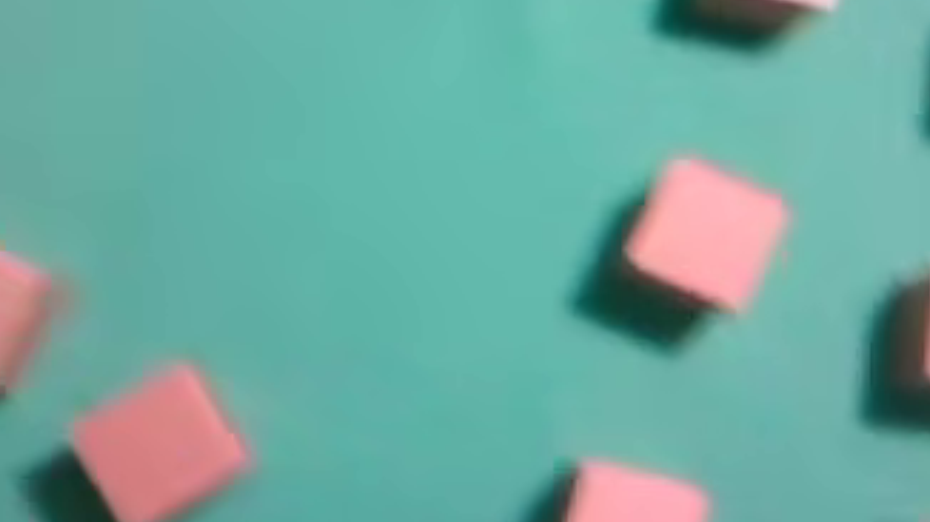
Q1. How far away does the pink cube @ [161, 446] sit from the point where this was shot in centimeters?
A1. Relative to the camera, the pink cube @ [161, 446] sits at a depth of 32.4cm.

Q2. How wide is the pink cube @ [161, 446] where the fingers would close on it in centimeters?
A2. Edge to edge, the pink cube @ [161, 446] spans 3.2cm.

